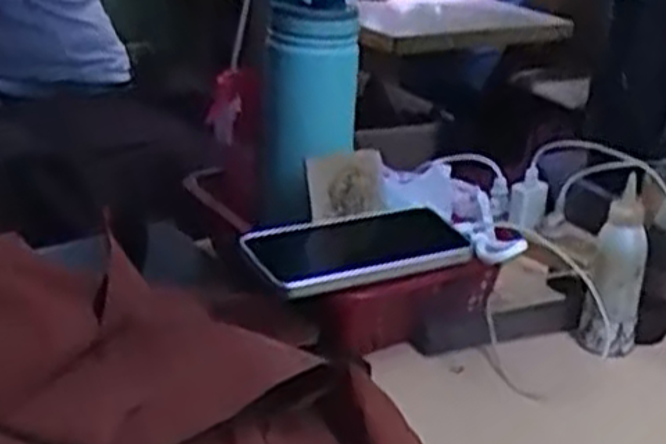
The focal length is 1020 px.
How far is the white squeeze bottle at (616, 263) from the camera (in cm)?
78.4
